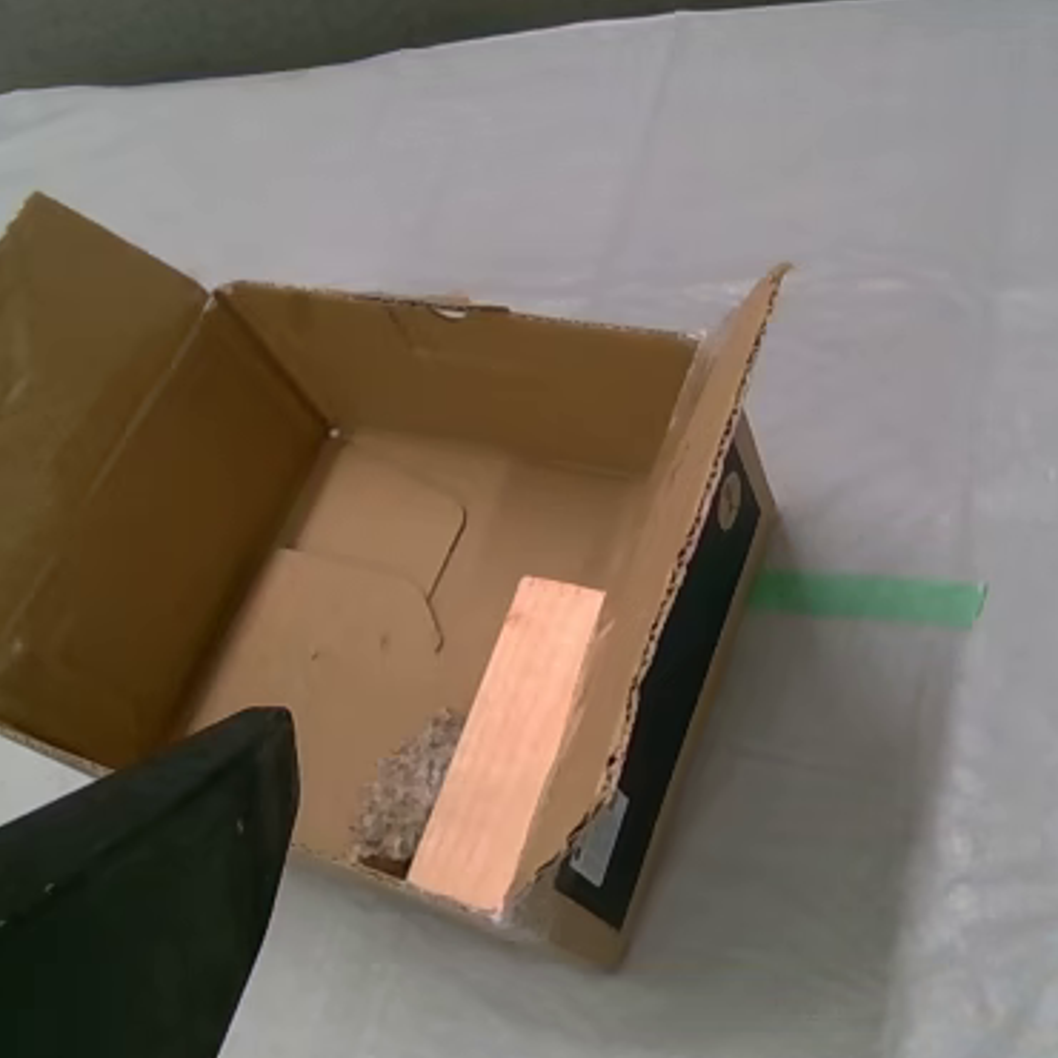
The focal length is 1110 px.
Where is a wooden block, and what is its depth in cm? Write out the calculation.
Location: (464, 864)
Edges: (453, 898), (572, 585)
Span in the image = √((572 − 453)² + (898 − 585)²) = 335 px
Real span ≈ 11.9 cm
Distance = focal length × real span ÷ span in the image = 1110 × 11.9 ÷ 335 = 39.4 cm
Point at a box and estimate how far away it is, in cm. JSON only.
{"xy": [141, 507], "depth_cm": 45.6}
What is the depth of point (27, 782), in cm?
50.3
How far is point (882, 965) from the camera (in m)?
0.37
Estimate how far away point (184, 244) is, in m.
0.67
